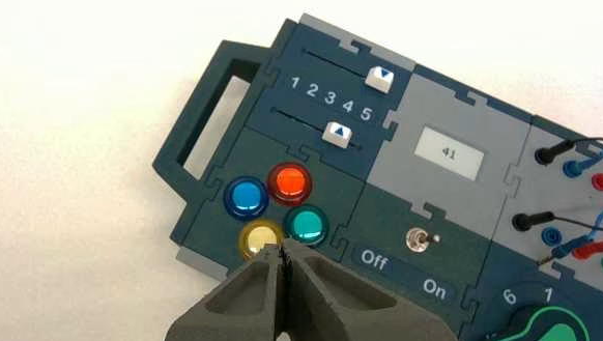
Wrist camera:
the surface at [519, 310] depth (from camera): 12.9 inches
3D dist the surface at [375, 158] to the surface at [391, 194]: 1.2 inches
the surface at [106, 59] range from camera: 16.7 inches
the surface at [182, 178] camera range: 12.6 inches
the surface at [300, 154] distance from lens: 13.4 inches
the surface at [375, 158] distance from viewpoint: 13.8 inches
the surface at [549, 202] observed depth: 14.1 inches
